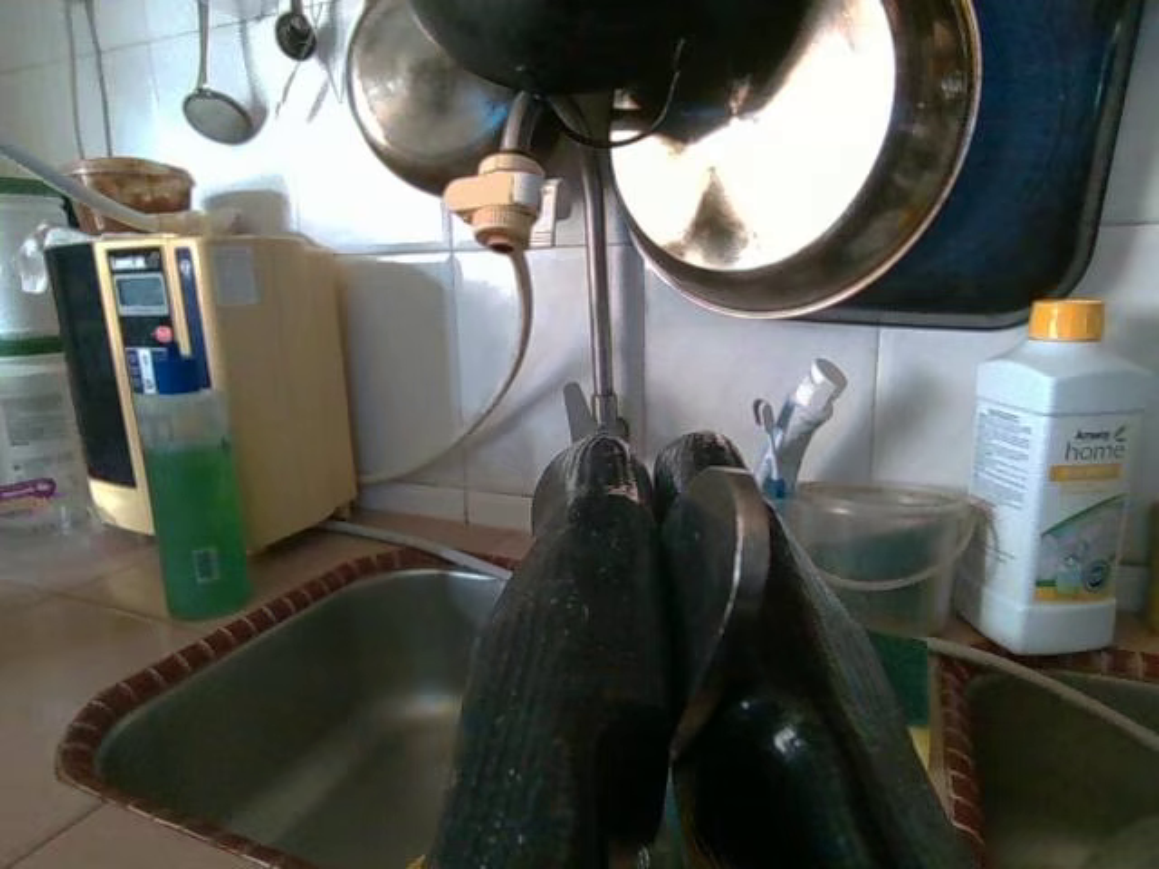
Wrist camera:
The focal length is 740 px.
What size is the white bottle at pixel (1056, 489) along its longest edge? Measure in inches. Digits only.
8.8
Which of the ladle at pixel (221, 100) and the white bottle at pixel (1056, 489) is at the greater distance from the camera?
ladle
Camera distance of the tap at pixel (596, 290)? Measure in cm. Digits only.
60.7
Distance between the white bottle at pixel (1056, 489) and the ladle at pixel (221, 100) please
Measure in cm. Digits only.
80.7
